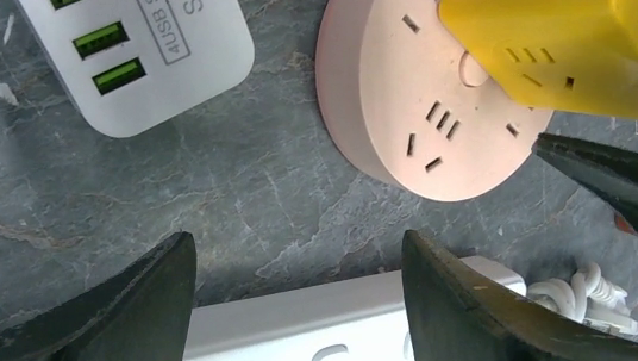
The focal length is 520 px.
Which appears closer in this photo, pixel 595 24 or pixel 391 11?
pixel 595 24

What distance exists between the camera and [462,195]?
0.650ft

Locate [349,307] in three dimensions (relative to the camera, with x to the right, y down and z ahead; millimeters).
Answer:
(11, 47, 191)

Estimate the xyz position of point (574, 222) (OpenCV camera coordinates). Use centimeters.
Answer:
(14.2, 2.3, 29.1)

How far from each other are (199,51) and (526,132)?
0.448 feet

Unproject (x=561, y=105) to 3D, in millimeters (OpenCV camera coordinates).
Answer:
(82, -26, 177)

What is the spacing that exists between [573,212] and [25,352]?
0.284 metres

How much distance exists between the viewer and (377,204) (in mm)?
216

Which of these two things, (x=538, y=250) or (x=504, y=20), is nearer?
(x=504, y=20)

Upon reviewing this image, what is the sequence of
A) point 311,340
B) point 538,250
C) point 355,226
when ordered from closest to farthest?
point 311,340
point 355,226
point 538,250

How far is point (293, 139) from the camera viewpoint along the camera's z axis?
189 mm

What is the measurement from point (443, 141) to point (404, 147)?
17 millimetres

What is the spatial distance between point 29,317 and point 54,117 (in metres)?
0.064

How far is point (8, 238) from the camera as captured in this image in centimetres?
14.9

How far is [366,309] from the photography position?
0.626 ft

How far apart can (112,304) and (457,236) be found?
0.610 ft

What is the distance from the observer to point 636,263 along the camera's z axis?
0.337m

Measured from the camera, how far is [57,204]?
0.504ft

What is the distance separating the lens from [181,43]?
13.1cm

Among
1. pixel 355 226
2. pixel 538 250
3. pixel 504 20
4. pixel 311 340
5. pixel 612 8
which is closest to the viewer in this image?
pixel 612 8

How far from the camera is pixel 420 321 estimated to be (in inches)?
4.94

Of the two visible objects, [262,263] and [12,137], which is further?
[262,263]

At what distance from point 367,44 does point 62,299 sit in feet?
0.413
